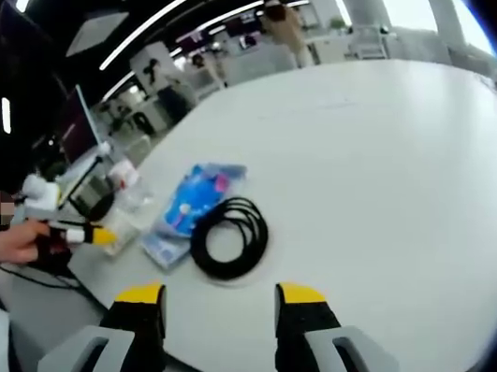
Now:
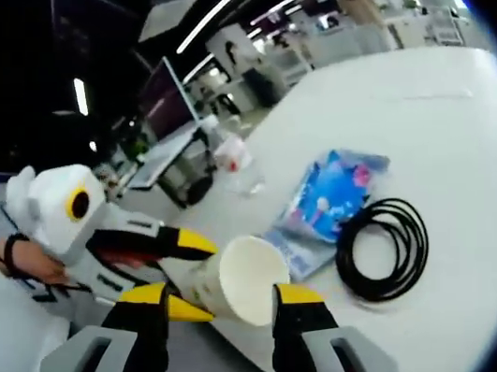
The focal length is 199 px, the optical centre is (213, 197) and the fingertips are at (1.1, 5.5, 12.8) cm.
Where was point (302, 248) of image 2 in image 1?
[170, 243]
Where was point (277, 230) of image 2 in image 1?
[153, 232]
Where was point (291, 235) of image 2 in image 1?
[163, 235]
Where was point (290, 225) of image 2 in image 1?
[159, 227]
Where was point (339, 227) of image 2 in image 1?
[195, 225]
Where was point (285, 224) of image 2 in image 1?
[156, 227]
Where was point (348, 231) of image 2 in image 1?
[201, 227]
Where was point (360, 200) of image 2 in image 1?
[214, 202]
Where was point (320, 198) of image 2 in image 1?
[182, 204]
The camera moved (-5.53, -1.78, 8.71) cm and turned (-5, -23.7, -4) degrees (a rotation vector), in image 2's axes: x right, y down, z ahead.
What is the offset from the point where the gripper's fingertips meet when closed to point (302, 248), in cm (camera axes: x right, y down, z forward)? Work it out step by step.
In image 1: (170, 243)
Lens distortion: too large to triangulate
Depth ≈ 22.6 cm
Right of the camera ≈ 11.1 cm
Down from the camera ≈ 6.4 cm
Offset = (right, down, depth) − fingertips = (11.1, 6.4, 22.6) − (1.1, 5.5, 12.8) = (10.0, 0.9, 9.8) cm
Between the fingers? no
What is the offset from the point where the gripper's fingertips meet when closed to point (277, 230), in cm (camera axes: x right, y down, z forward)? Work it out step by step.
In image 1: (153, 232)
Lens distortion: too large to triangulate
Depth ≈ 27.5 cm
Right of the camera ≈ 9.2 cm
Down from the camera ≈ 4.8 cm
Offset = (right, down, depth) − fingertips = (9.2, 4.8, 27.5) − (1.1, 5.5, 12.8) = (8.1, -0.7, 14.7) cm
Between the fingers? no
